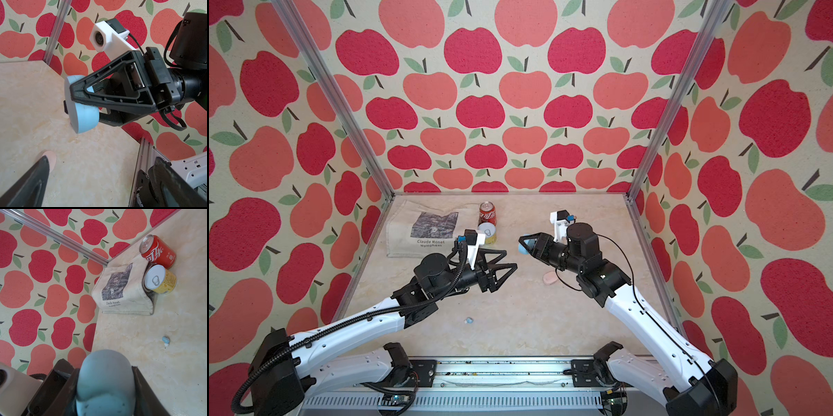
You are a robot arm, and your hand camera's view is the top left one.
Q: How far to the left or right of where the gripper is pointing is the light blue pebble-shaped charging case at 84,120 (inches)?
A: To be in line with the light blue pebble-shaped charging case at 84,120, the fingertips should slide 0.7 inches left.
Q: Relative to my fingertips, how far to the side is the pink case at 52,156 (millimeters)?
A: Relative to the jaws, the side-to-side position of the pink case at 52,156 is 133 millimeters left.
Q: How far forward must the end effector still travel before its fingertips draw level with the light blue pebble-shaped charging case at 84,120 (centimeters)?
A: The forward distance from the fingertips along the gripper's axis to the light blue pebble-shaped charging case at 84,120 is 4.5 centimeters.
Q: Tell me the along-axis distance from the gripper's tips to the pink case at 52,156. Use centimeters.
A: Looking down the gripper's axis, the fingertips are behind the pink case at 52,156 by 17.7 centimeters.
